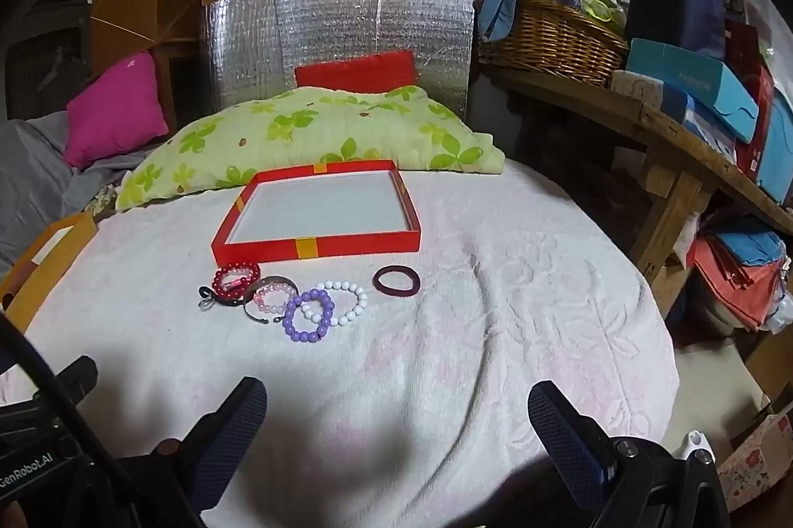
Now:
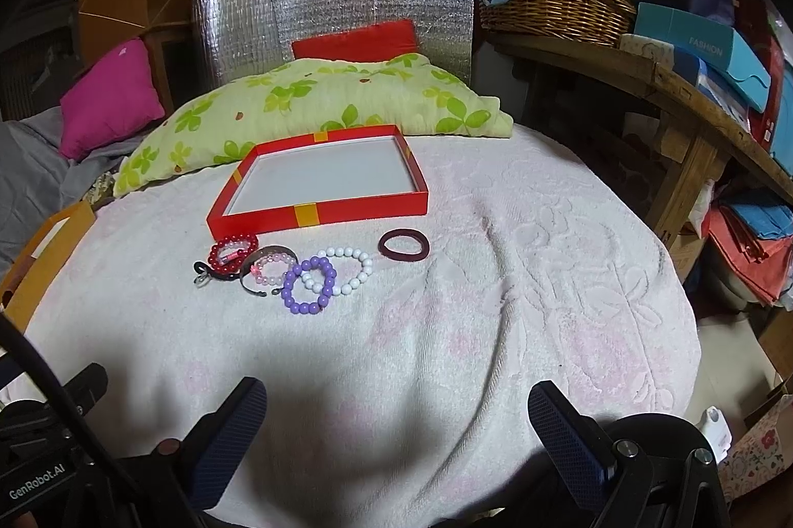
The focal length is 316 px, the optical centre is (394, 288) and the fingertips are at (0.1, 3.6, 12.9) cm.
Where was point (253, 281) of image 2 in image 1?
[255, 309]
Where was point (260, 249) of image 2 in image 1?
[263, 278]
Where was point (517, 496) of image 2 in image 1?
[497, 514]
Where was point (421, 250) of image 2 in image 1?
[413, 286]
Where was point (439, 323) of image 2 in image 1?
[427, 354]
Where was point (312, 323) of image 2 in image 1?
[311, 351]
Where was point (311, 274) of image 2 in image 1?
[310, 305]
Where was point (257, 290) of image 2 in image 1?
[260, 317]
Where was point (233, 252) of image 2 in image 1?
[237, 280]
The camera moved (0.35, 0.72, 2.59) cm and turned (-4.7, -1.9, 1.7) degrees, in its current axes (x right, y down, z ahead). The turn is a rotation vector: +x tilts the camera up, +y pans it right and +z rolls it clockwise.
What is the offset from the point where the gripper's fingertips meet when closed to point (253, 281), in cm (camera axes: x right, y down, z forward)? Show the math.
Match in image 1: (255, 309)
Lens distortion: small
Without the rotation = (255, 309) rotated by (4.7, 1.9, -1.7) degrees = (268, 287)
Parallax in x = 268 - 253 = 15 px
Pixels from centre = 268 - 394 = -126 px
Depth = (focal length · move right - pixels from centre · move ahead) / parallax = (316 · 0.35 - (-126) · 2.59) / 15 = (110.6 - (-326.34)) / 15 = 436.94 / 15 = 29.1 cm
Right of the camera ≈ -14.0 cm
Down from the camera ≈ -0.7 cm
Offset = (right, down, depth) - fingertips = (-14.0, -0.7, 29.1) - (0.1, 3.6, 12.9) = (-14.1, -4.3, 16.2) cm
If I closed now, would that point be between the fingertips? no
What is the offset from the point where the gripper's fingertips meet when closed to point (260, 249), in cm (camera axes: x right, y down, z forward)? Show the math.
Match in image 1: (263, 278)
Lens distortion: small
Without the rotation = (263, 278) rotated by (4.7, 1.9, -1.7) degrees = (274, 256)
Parallax in x = 274 - 260 = 14 px
Pixels from centre = 274 - 394 = -120 px
Depth = (focal length · move right - pixels from centre · move ahead) / parallax = (316 · 0.35 - (-120) · 2.59) / 14 = (110.6 - (-310.8)) / 14 = 421.4 / 14 = 30.1 cm
Right of the camera ≈ -13.7 cm
Down from the camera ≈ -4.0 cm
Offset = (right, down, depth) - fingertips = (-13.7, -4.0, 30.1) - (0.1, 3.6, 12.9) = (-13.8, -7.6, 17.2) cm
If I closed now, would that point be between the fingertips? no
